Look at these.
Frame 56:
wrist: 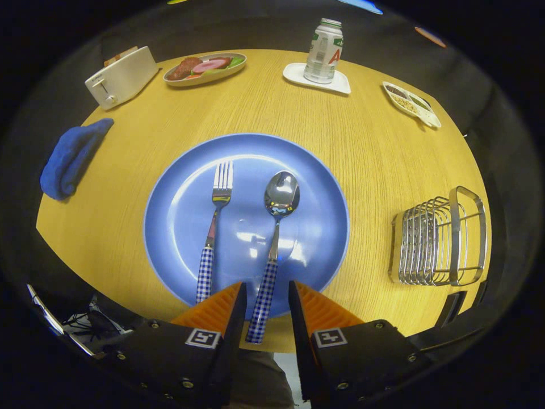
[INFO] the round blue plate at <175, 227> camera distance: 17.3 cm
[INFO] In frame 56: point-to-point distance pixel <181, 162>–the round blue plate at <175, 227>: 8.1 cm
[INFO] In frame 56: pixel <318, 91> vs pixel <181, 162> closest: pixel <181, 162>
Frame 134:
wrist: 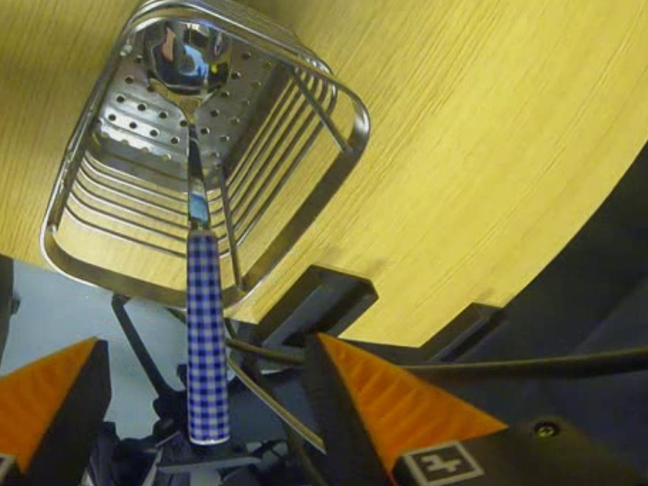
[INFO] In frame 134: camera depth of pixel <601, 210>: 37.0 cm
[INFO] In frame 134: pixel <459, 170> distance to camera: 27.7 cm
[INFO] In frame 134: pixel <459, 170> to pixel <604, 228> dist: 23.0 cm
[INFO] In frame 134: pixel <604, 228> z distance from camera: 39.6 cm
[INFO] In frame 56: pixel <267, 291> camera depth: 14.0 cm
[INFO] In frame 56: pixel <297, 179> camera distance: 19.8 cm
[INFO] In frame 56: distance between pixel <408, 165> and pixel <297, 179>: 18.9 cm
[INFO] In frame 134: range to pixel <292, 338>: 34.4 cm
